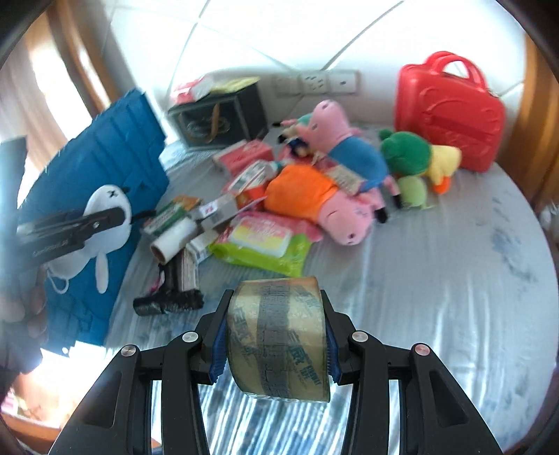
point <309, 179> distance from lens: 13 inches
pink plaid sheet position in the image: Not in the image
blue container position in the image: <115, 153>
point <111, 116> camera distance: 11 inches
